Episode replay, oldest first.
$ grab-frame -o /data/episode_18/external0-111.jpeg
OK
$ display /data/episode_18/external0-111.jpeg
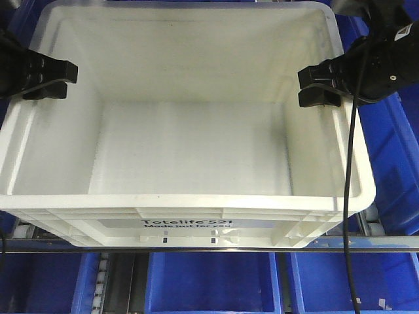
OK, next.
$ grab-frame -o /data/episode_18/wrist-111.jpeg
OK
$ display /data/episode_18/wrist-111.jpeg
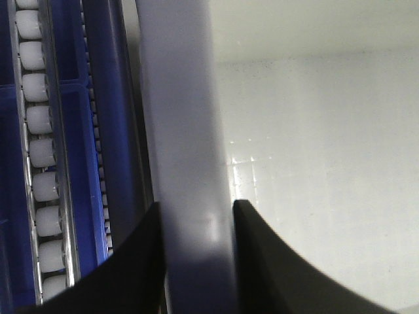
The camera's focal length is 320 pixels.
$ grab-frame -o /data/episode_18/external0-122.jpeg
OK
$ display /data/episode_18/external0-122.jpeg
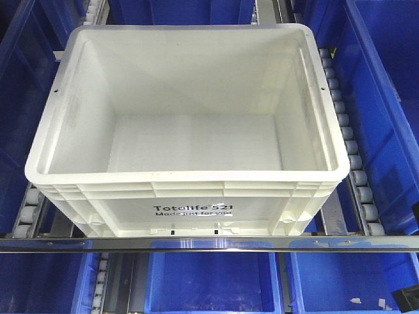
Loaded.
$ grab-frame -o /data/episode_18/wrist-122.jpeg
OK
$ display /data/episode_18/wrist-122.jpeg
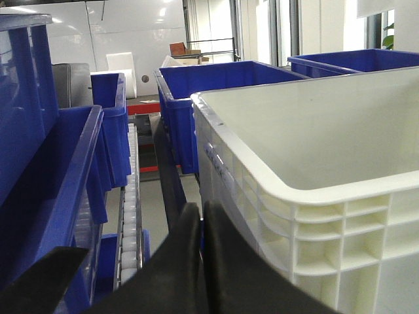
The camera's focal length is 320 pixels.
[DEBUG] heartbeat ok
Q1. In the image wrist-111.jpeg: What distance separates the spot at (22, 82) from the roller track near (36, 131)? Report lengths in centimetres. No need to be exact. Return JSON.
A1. {"result_cm": 6}

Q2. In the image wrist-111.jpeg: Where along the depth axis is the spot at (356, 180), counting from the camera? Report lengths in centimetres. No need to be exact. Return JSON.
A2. {"result_cm": 30}

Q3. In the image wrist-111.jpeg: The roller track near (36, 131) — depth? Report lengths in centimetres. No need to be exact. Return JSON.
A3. {"result_cm": 34}

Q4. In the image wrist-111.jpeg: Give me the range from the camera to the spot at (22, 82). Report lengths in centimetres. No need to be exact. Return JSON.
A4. {"result_cm": 35}

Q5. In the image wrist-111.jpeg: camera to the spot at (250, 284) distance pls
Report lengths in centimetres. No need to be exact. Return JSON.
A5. {"result_cm": 9}

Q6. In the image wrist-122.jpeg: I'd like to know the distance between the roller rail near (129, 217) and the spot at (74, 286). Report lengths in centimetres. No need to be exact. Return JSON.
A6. {"result_cm": 30}

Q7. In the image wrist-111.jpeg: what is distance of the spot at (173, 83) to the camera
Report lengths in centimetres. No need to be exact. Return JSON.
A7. {"result_cm": 9}

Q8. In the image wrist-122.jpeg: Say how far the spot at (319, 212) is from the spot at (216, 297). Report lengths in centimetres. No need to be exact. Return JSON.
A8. {"result_cm": 14}

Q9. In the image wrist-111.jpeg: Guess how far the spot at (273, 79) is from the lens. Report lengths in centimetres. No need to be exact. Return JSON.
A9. {"result_cm": 29}

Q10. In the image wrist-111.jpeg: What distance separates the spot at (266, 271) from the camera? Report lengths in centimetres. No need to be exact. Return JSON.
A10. {"result_cm": 7}

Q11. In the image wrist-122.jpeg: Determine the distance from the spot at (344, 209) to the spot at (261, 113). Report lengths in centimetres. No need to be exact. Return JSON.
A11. {"result_cm": 27}

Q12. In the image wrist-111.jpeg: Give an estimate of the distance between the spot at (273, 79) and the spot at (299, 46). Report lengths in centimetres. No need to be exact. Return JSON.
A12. {"result_cm": 4}

